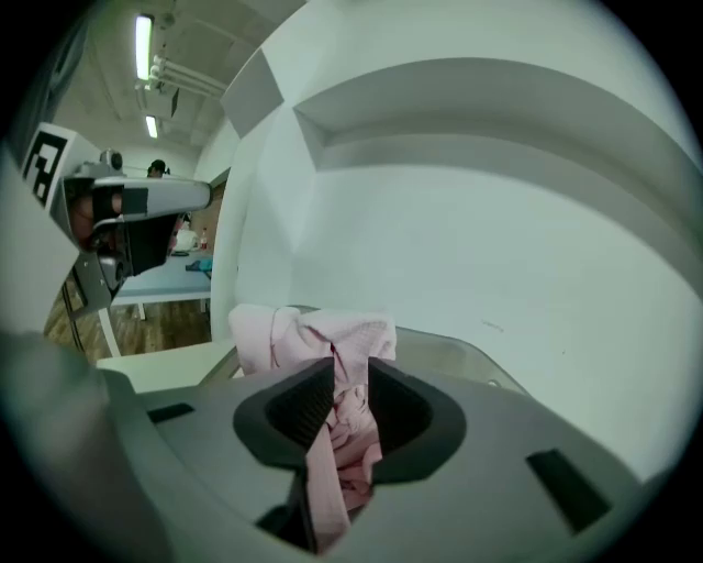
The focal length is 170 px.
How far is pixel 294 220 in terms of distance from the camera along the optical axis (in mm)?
491

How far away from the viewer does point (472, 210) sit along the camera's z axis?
253 millimetres

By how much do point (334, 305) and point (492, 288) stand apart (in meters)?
0.37

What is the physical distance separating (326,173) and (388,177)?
215mm

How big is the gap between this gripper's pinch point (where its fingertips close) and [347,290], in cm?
31.7

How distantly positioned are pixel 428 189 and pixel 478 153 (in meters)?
0.13

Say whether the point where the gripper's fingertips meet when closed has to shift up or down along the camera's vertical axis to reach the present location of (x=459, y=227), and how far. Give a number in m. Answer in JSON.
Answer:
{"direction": "up", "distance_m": 0.151}

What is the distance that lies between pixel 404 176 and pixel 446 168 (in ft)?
0.30

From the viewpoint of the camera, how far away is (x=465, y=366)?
0.25 meters

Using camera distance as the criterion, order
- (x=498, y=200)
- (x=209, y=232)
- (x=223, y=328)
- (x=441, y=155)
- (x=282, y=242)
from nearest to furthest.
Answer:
(x=498, y=200) → (x=441, y=155) → (x=282, y=242) → (x=223, y=328) → (x=209, y=232)

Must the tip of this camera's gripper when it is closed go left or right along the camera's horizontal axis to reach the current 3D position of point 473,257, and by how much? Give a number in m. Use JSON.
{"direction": "right", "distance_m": 0.225}

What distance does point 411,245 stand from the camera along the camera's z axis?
0.33m

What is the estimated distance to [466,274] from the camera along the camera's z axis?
0.27 meters

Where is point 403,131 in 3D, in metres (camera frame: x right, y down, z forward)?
(0.122, -0.356, 0.310)

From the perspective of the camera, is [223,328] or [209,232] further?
[209,232]

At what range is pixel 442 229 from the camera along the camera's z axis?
289mm

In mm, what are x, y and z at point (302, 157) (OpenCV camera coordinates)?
(-153, -371, 427)

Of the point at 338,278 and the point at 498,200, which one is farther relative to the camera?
the point at 338,278

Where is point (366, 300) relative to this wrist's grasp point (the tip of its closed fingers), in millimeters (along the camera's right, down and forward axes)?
(39, -2, 285)

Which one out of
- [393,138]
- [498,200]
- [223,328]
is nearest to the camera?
[498,200]

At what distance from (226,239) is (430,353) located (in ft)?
2.21

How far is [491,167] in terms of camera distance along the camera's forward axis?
0.22 m

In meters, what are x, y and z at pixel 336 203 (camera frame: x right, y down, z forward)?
(-0.045, -0.210, 0.436)

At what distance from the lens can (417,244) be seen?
319 mm

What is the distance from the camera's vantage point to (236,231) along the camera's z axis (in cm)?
41.7

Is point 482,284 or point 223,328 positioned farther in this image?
point 223,328

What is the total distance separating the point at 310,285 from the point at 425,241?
350mm
